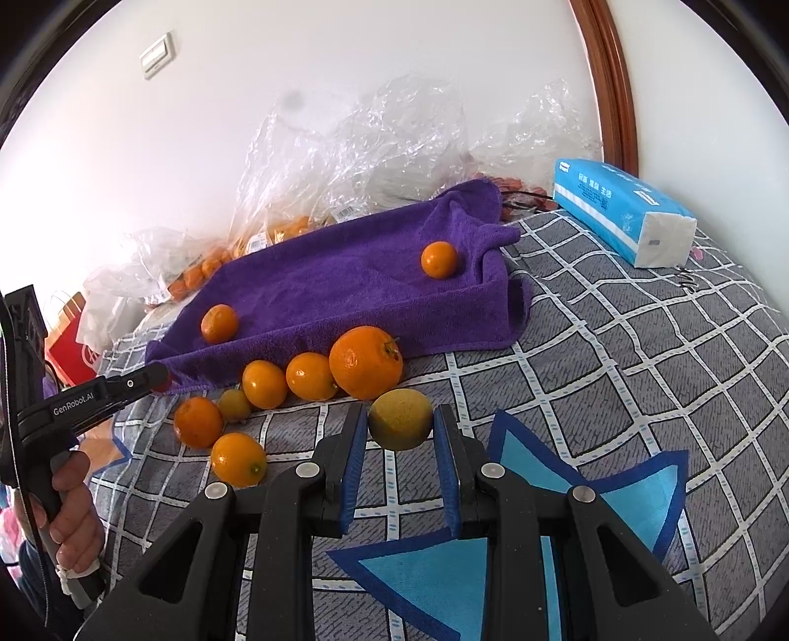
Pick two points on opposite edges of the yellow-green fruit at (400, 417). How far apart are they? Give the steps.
Real size ≈ 2.5 cm
Endpoints: (400, 389), (400, 450)
Apparent size = 450 − 389 = 61 px
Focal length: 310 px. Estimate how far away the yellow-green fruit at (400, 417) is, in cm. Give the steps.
Distance = focal length × real size / apparent size = 310 × 2.5 / 61 = 12.7 cm
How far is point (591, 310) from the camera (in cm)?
17.8
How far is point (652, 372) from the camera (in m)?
0.13
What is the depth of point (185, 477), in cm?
15.7
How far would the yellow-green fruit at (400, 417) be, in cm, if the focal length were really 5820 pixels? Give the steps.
Distance = focal length × real size / apparent size = 5820 × 2.5 / 61 = 238.5 cm
